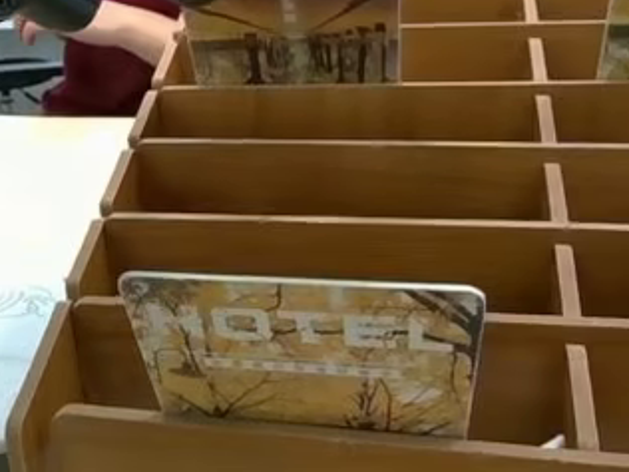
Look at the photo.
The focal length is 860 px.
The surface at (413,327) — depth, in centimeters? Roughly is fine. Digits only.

12

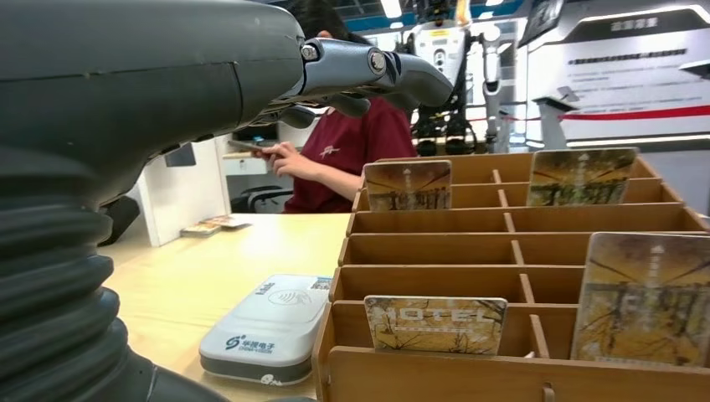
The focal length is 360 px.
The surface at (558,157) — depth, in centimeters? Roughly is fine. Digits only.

19

